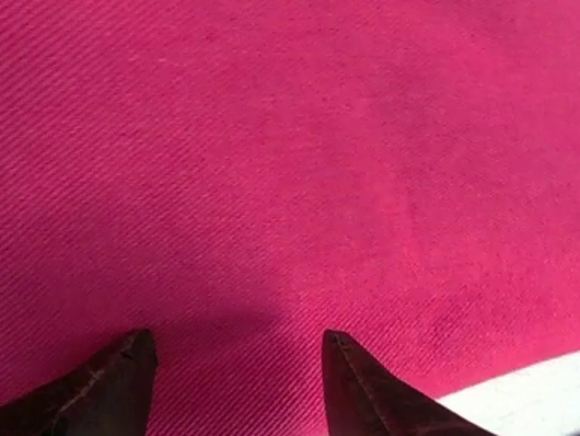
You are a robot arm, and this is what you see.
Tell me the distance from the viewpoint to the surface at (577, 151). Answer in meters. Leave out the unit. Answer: 0.206
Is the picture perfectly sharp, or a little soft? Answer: A little soft
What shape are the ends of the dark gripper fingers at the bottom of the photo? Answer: Tapered, narrowing toward the tips
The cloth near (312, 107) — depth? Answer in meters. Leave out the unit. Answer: 0.158
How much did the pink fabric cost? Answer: Can't tell from the photo
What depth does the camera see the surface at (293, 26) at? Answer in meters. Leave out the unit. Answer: 0.155
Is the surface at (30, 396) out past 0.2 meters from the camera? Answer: No.
